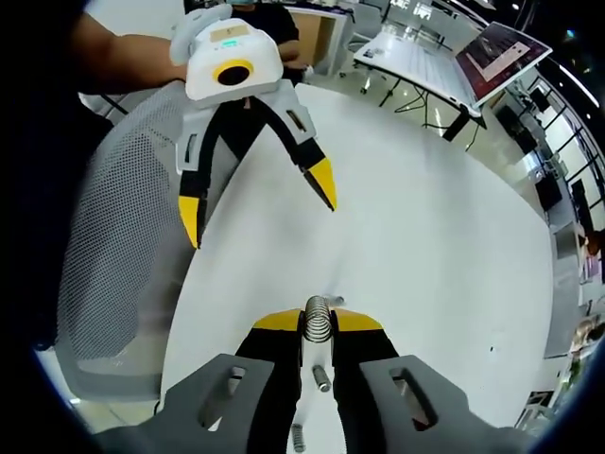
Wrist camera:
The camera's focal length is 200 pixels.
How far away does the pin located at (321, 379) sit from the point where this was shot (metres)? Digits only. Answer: 0.172
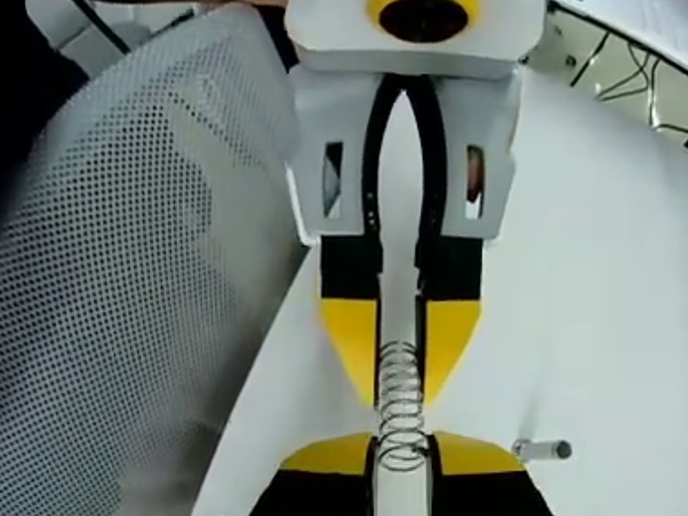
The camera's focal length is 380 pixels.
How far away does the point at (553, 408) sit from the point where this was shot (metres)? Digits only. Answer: 0.227
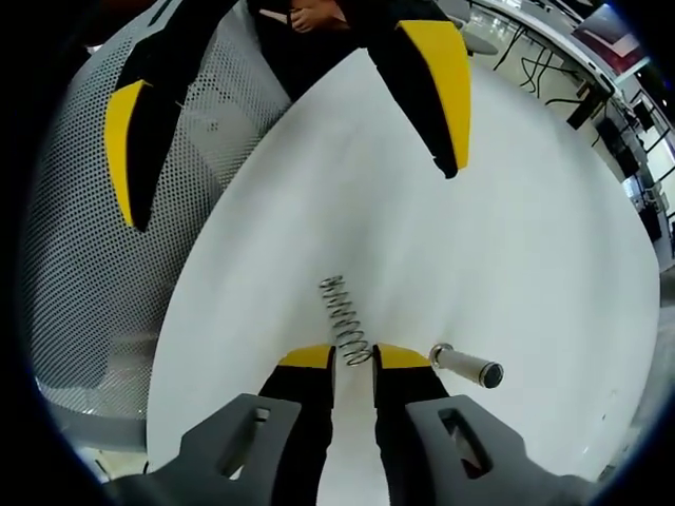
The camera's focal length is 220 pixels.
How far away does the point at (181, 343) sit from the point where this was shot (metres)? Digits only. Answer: 0.122
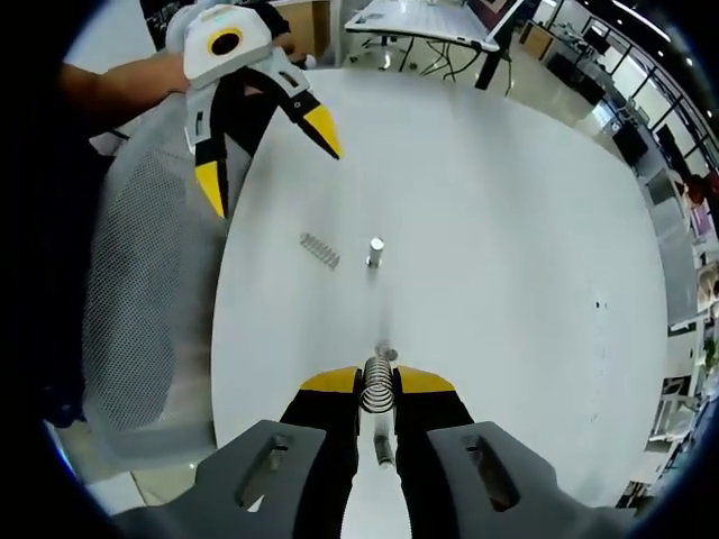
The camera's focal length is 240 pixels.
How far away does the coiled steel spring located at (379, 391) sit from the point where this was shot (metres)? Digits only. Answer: 0.099
